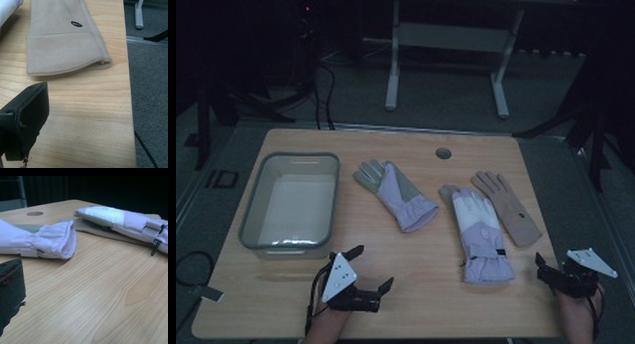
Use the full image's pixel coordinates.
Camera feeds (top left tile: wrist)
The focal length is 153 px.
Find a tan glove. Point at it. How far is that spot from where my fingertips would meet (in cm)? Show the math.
Where the fingertips would meet: at (105, 92), depth: about 11.2 cm
Tan glove: at (62, 42), depth: about 15.9 cm
Forward = object depth - fingertip depth = 15.9 - 11.2 = 4.7 cm
Right of the fingertips: about -4.1 cm
Down from the fingertips: about -5.0 cm
Straight-line distance = sqrt(forward^2 + right^2 + down^2) = sqrt(4.7^2 + (-4.1)^2 + (-5.0)^2) = 8.0 cm
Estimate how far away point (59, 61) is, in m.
0.141
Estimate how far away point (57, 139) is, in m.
0.111
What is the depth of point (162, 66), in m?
1.128
